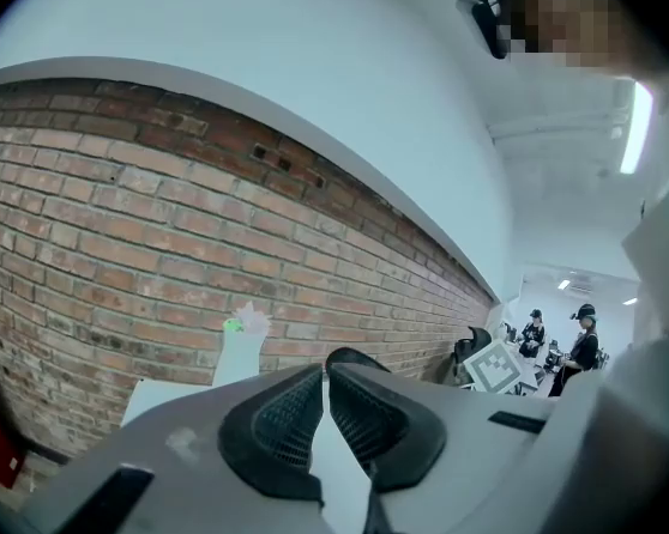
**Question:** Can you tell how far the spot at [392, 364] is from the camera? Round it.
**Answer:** ~88 cm

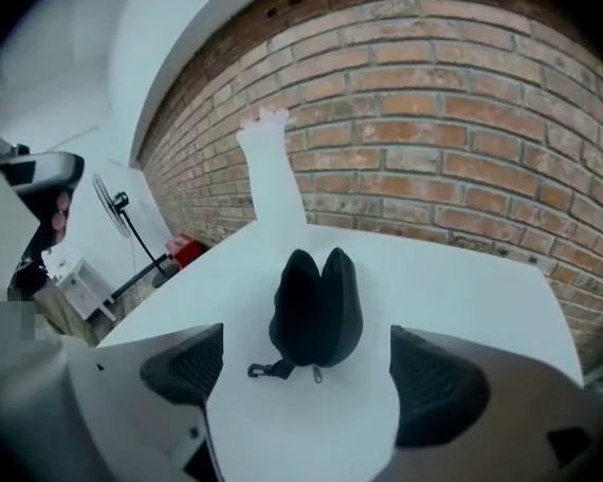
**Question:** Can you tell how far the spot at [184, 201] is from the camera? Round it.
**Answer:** ~101 cm

